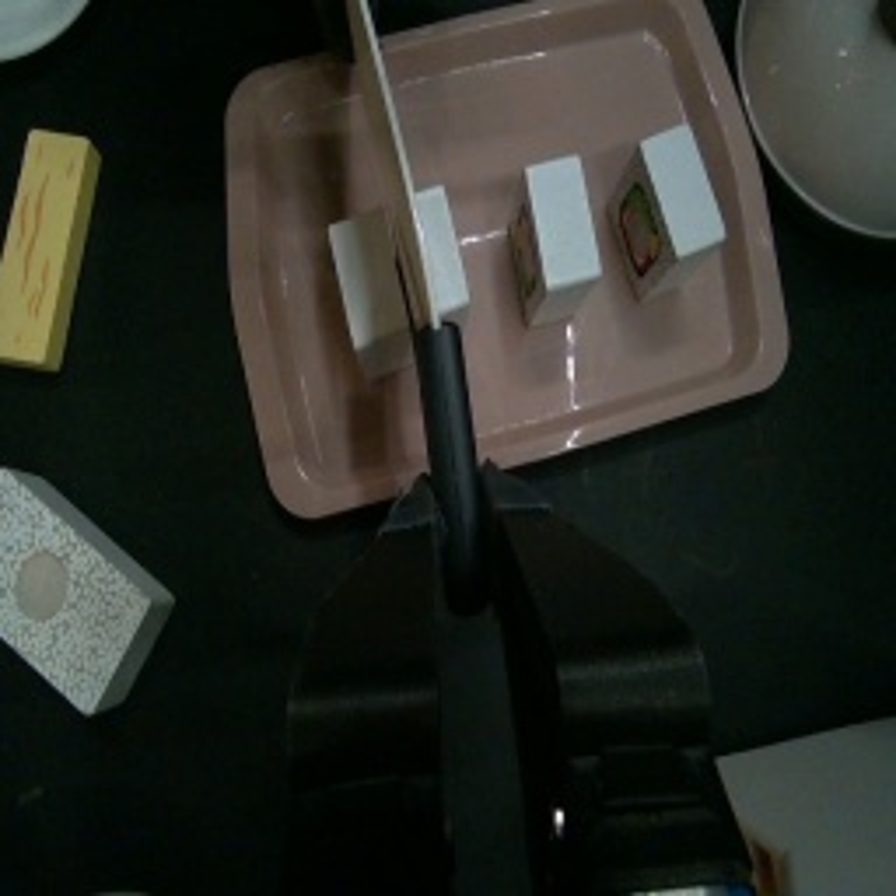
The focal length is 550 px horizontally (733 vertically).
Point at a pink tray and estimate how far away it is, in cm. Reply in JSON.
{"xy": [526, 439], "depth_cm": 22.6}
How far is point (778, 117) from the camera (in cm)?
23.7
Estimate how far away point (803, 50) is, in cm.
22.4
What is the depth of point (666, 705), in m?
0.074
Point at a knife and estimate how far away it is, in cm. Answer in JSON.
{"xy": [439, 379], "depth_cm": 12.4}
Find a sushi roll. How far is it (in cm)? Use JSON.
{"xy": [369, 288], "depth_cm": 19.8}
